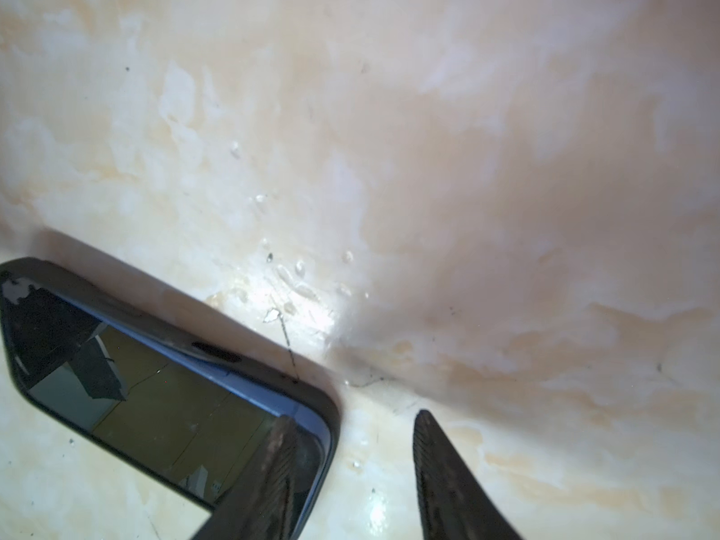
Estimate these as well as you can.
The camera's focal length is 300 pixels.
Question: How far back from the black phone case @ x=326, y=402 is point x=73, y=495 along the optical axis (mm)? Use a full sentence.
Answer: The depth offset of point x=73, y=495 relative to the black phone case @ x=326, y=402 is 55 mm.

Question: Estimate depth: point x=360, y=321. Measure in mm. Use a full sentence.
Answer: The estimated depth of point x=360, y=321 from the camera is 106 mm.

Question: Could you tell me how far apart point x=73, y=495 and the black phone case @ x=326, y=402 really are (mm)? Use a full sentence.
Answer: Taking depth into account, point x=73, y=495 and the black phone case @ x=326, y=402 are 173 mm apart.

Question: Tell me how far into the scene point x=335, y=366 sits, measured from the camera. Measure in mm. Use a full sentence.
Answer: The depth at point x=335, y=366 is 113 mm.

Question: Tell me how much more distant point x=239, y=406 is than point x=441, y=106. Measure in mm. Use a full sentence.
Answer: How much farther point x=239, y=406 is than point x=441, y=106 from the camera: 30 mm.

